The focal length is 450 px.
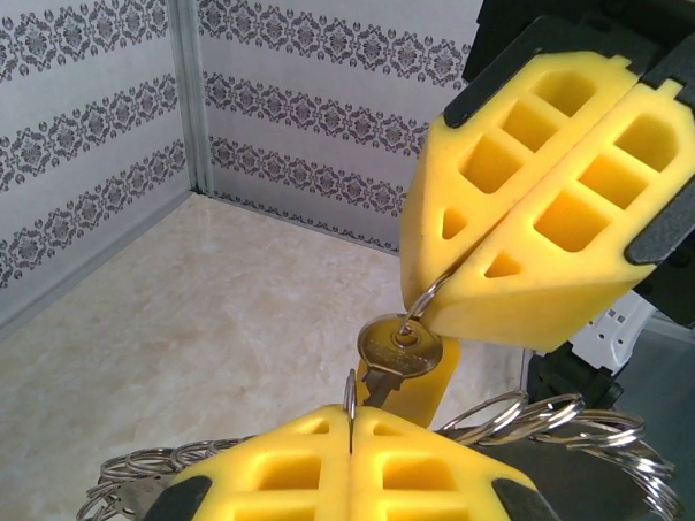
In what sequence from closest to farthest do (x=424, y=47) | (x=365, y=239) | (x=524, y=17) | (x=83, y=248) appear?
(x=524, y=17) → (x=424, y=47) → (x=83, y=248) → (x=365, y=239)

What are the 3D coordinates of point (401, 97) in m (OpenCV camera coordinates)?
(0.091, -0.278, 0.771)

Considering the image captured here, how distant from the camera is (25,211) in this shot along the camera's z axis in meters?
0.66

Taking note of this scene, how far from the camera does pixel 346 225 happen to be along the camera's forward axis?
96.8 centimetres

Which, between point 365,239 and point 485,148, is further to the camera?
point 365,239

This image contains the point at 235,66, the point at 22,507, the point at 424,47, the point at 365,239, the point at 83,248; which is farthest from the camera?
the point at 365,239

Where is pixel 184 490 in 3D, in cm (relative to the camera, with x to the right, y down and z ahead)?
(-2.2, 3.1, 6.1)

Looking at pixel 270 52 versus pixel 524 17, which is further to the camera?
pixel 270 52

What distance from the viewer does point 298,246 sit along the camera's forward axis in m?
0.87

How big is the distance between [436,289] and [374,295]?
698 mm

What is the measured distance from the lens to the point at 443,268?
0.280 feet

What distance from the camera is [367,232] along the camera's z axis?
0.96 meters

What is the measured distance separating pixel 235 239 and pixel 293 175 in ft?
0.62

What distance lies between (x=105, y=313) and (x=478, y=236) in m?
0.73

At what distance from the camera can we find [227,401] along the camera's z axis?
593 mm

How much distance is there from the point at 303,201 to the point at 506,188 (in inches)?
35.50

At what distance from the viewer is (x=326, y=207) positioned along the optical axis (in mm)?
959

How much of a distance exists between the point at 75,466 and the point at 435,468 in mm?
581

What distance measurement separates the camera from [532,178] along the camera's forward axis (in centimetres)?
8.8

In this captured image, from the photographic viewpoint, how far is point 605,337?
48.9cm

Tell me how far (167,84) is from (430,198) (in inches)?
35.51

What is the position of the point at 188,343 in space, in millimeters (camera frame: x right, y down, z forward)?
(-233, 121, 661)

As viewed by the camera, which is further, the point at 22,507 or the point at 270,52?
the point at 270,52
